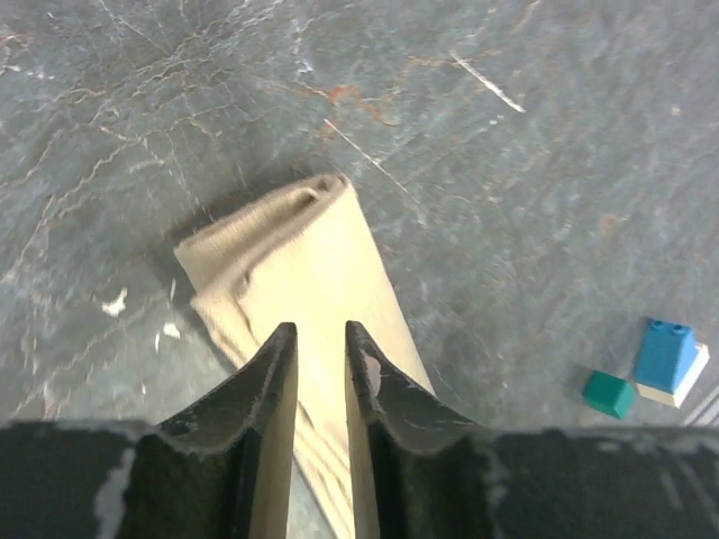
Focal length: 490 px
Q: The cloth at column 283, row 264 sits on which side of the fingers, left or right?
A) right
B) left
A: B
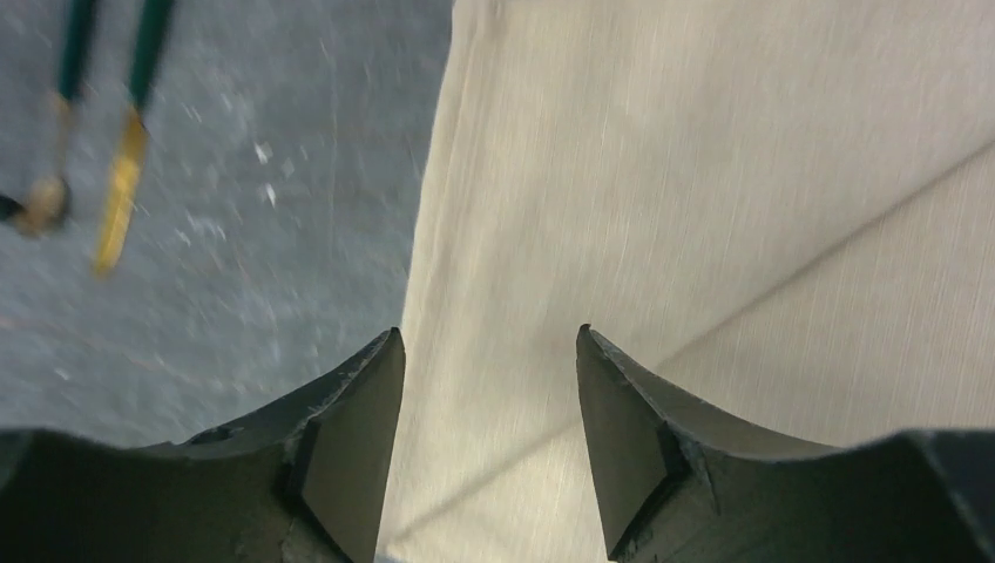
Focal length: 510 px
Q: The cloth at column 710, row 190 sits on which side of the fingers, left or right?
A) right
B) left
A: A
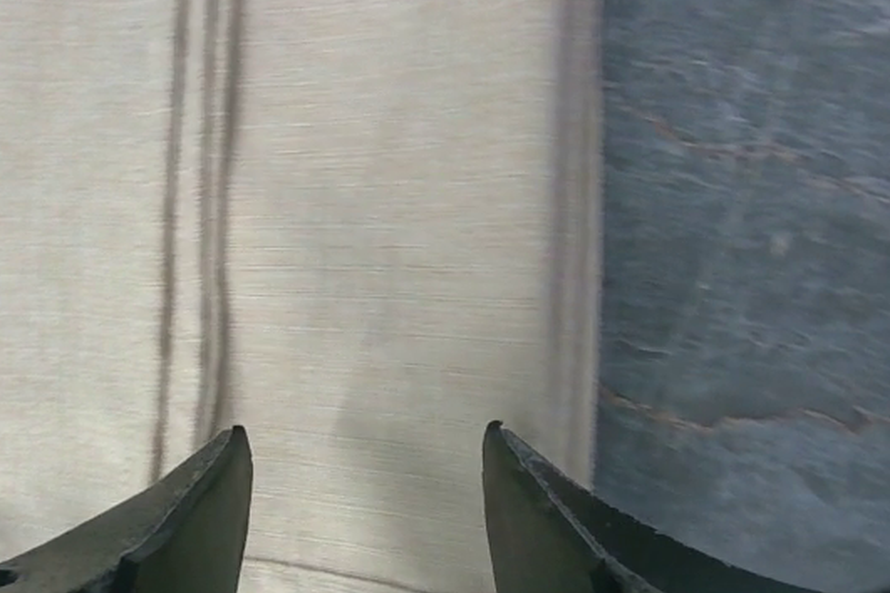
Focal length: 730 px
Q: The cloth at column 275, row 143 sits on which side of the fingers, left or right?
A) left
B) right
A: A
